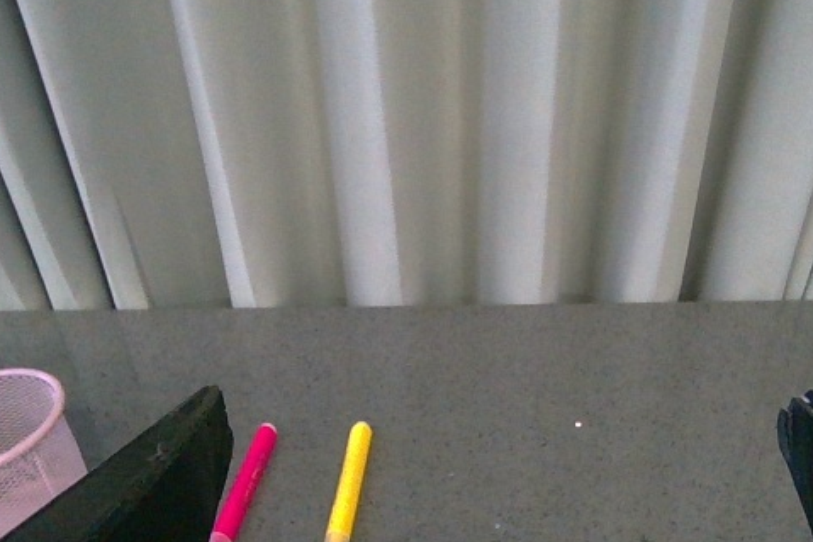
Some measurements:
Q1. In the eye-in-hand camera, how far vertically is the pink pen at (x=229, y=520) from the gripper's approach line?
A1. down: 29.0 cm

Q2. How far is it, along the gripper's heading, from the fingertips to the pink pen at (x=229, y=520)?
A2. approximately 21.1 cm

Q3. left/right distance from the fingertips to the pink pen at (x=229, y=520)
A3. left: 14.3 cm

